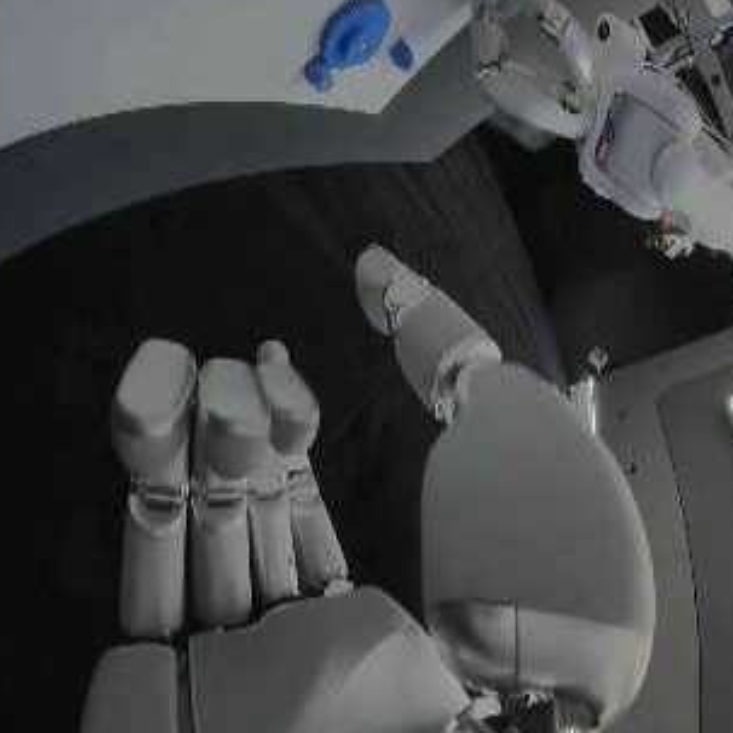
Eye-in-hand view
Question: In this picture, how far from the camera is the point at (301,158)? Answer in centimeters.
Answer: The range from the camera to the point at (301,158) is 40.0 centimeters.

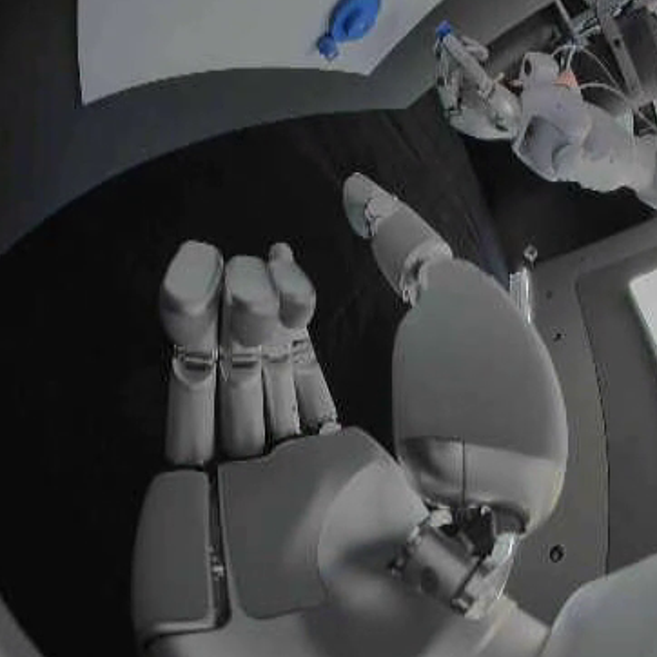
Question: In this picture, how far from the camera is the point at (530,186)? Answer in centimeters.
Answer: The range from the camera to the point at (530,186) is 212.0 centimeters.

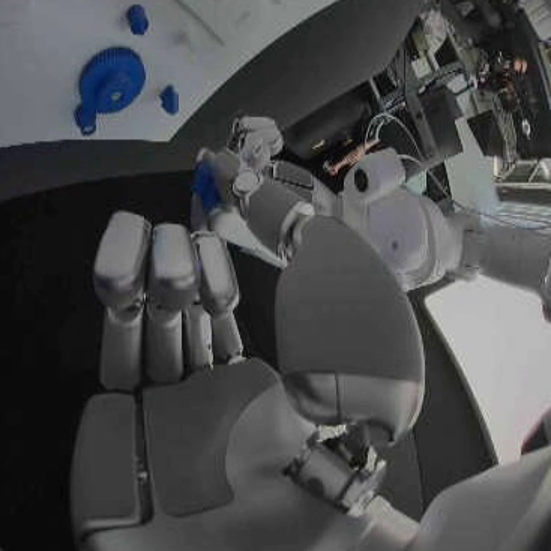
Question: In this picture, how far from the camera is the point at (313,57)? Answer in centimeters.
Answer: The range from the camera to the point at (313,57) is 26.6 centimeters.

